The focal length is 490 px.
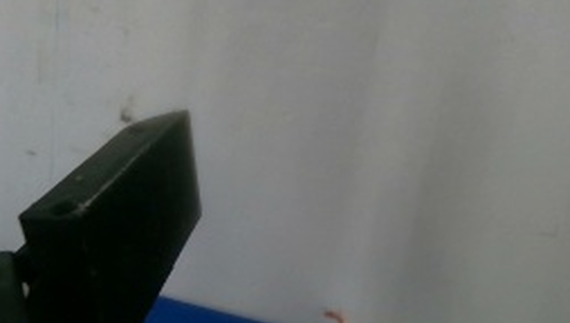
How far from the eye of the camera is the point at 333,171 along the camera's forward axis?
0.210 metres

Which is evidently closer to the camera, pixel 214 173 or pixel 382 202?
pixel 382 202

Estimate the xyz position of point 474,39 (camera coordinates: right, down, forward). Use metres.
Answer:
(0.075, -0.048, 0.182)

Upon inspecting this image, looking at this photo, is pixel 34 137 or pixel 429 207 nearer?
pixel 429 207

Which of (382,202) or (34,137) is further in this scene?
(34,137)

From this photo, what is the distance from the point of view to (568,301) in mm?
190

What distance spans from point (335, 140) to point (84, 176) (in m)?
0.134

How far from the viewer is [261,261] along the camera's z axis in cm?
22.8

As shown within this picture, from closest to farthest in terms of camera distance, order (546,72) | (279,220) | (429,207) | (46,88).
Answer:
1. (546,72)
2. (429,207)
3. (279,220)
4. (46,88)

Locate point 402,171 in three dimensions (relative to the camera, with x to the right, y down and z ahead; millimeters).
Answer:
(50, 4, 201)

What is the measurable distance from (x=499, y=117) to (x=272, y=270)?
120 millimetres

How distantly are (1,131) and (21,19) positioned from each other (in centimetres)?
5.7

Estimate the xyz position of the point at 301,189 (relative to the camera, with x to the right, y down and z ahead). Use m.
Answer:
(0.008, 0.012, 0.216)

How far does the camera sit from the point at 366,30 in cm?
19.4

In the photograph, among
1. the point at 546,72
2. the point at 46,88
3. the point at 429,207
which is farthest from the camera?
the point at 46,88

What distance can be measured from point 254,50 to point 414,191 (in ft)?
0.299

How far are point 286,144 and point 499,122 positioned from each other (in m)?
0.090

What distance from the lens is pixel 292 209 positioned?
0.717 feet

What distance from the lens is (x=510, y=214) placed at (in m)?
0.191

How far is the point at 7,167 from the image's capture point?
26.2cm

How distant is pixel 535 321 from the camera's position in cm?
19.6

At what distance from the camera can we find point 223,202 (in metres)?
0.228
